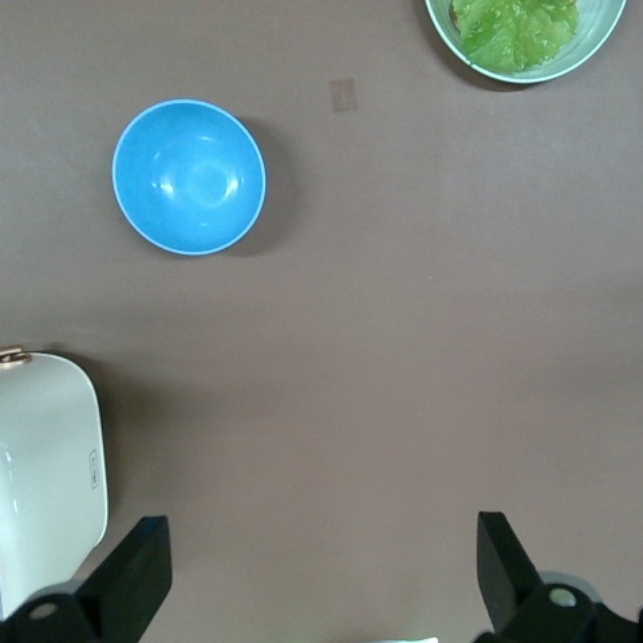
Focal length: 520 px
Pulling the bowl at [189, 168] to centre it in the picture: is the leading edge its left or right side?
right

If I slice the image with a vertical cut through the gripper, which piece, left or right, would not contain the toaster?
right

Suppose the toaster is slid to the right in the camera's view while the gripper stays still. Relative to the gripper, is the toaster moving away from it or toward it?
toward it

